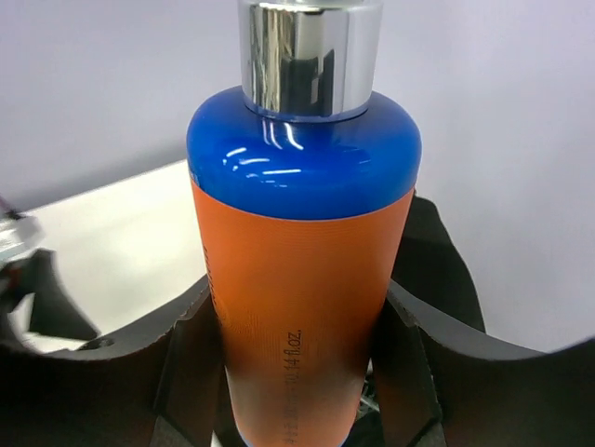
Q1. how far is point <218, 33> from point <153, 274> in real life
A: 1.401 m
B: 0.806 m
C: 0.463 m
D: 0.266 m
A1. C

Q2. how far is point <504, 399> from point <413, 155> in real life
A: 0.067 m
B: 0.047 m
A2. B

Q3. how far is point <295, 354> from point <251, 121> in real life
A: 0.110 m
B: 0.061 m
A3. B

Q4. Need the farther of point <251, 121> and point <153, 274> from the camera.
A: point <251, 121>
B: point <153, 274>
A4. B

Q5. For this photo, is point <413, 155> or point <295, 354> closer to the camera?
A: point <413, 155>
B: point <295, 354>
A5. A

Q6. 0.02 m — is point <504, 399> closer than that to the camera?
A: Yes
B: No
A6. B

Q7. Compute the depth of point <218, 33> in camera coordinates.
A: 0.680 m
B: 1.358 m
A7. A

